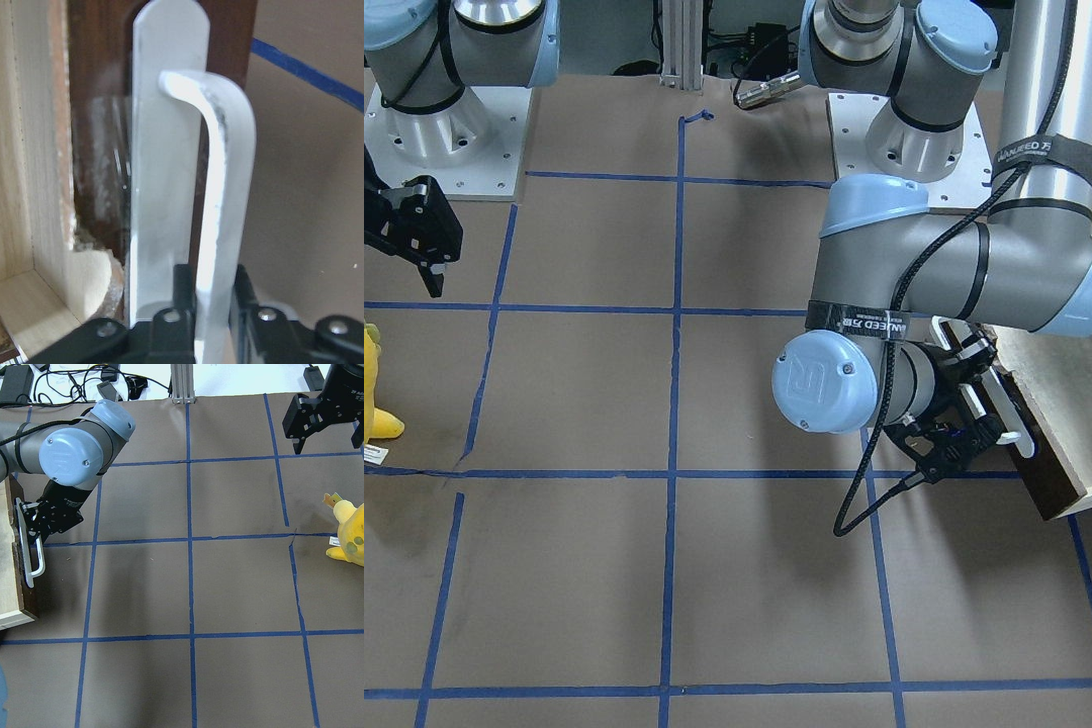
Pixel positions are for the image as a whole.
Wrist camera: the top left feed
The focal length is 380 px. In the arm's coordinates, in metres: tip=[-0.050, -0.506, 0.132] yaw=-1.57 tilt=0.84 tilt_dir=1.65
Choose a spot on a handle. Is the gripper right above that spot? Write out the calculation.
Handle: at (229, 201)
Going straight down, the gripper lands at: (359, 213)
Gap right in the image ~ 0.029 m (measured in the arm's xy plane; from this camera angle, the point appears left of the landing spot)
Gap up in the image ~ 0.047 m
Image right, in the arm's axes = (cos(yaw), sin(yaw)) = (cos(-1.57), sin(-1.57)) = (0.001, -1.000)
Image up, in the arm's axes = (-sin(yaw), cos(yaw)) = (1.000, 0.001)
Move = gap right * image right + gap up * image up = 0.029 * (0.001, -1.000) + 0.047 * (1.000, 0.001) = (0.047, -0.029) m
New position = tip + move = (-0.050, -0.506) + (0.047, -0.029) = (-0.003, -0.535) m
Length of the move = sqrt(0.047**2 + (-0.029)**2) = 0.055 m
Lined up (within 0.02 m)? 0.055 >= 0.02, so no
